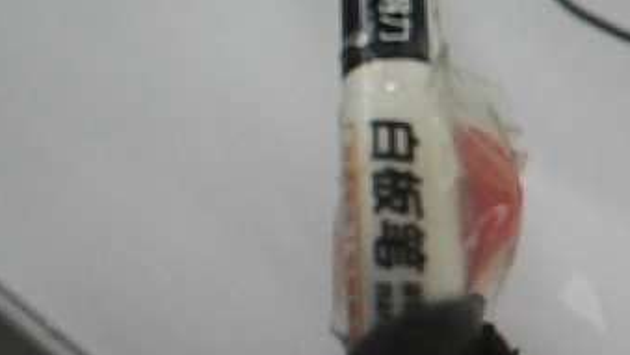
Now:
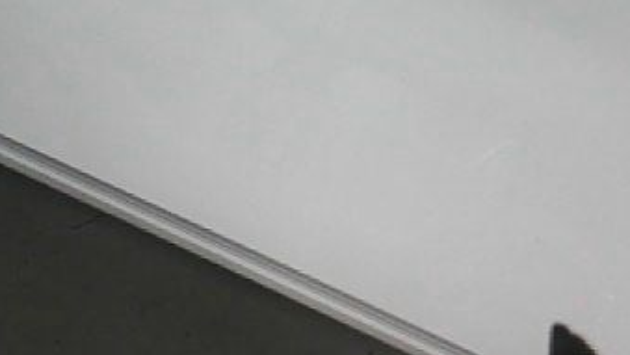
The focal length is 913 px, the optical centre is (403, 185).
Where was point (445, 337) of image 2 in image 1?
out of view
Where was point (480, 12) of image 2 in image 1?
out of view
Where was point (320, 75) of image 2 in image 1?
out of view
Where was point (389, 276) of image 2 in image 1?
out of view
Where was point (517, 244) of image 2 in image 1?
out of view
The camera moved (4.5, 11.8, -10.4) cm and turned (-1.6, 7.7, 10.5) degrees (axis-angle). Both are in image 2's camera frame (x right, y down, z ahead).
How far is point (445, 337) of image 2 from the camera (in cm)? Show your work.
In image 1: out of view, so can't triangulate
Depth by eye ≈ 45.2 cm
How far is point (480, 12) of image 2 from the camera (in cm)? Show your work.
In image 1: out of view, so can't triangulate
Depth by eye ≈ 36.0 cm
